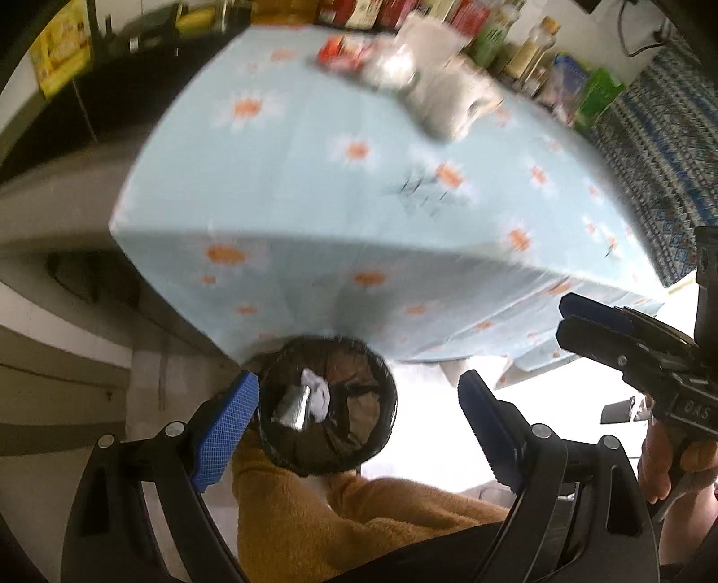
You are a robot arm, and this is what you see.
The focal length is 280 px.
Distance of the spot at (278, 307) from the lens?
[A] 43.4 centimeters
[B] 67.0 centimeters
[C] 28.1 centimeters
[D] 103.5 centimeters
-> [C] 28.1 centimeters
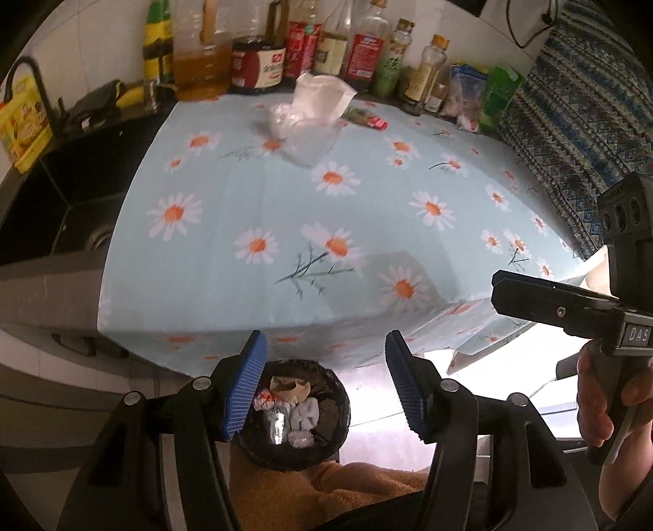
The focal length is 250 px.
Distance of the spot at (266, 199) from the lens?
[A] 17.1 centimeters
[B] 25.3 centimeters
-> [B] 25.3 centimeters
